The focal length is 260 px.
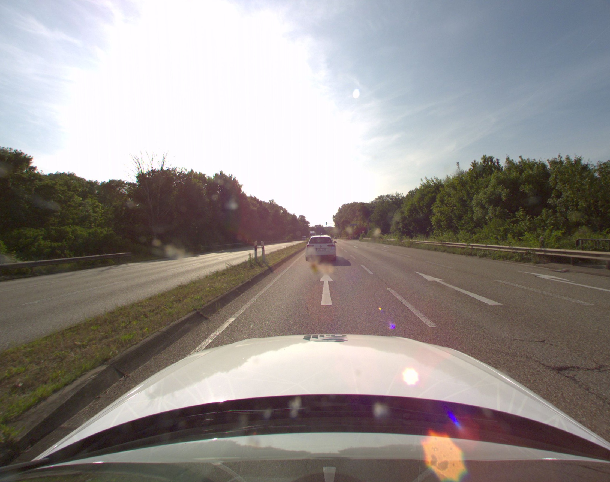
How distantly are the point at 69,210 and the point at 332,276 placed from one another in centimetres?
2645

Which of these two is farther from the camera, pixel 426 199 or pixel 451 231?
pixel 426 199

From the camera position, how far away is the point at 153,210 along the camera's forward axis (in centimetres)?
3901

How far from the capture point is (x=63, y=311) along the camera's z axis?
6.08 m

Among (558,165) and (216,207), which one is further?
(216,207)

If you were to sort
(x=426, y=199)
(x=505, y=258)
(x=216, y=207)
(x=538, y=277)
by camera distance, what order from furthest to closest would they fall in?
(x=216, y=207) → (x=426, y=199) → (x=505, y=258) → (x=538, y=277)

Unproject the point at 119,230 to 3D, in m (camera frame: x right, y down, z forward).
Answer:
(-25.16, -1.46, 37.74)

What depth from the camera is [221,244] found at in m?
46.9

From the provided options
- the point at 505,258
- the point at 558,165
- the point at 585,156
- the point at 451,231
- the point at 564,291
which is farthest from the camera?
the point at 451,231

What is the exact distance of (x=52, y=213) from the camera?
77.2 feet

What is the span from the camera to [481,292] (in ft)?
20.9

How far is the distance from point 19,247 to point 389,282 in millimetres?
23386

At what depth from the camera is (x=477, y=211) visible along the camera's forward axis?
19.9 m

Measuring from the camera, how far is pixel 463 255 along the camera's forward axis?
55.1 feet

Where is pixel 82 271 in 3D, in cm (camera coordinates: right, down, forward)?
(-1309, 175, 1659)

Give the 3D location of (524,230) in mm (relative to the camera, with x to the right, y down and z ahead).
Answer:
(12854, -627, 14642)

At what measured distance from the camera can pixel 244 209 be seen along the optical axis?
51.3 meters

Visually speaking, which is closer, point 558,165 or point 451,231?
point 558,165

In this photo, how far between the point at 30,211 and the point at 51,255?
17.2ft

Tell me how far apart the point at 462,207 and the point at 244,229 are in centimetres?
5974

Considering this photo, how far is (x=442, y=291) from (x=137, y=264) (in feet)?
63.0

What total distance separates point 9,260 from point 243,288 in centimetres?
1619

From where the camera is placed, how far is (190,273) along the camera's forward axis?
11504 millimetres
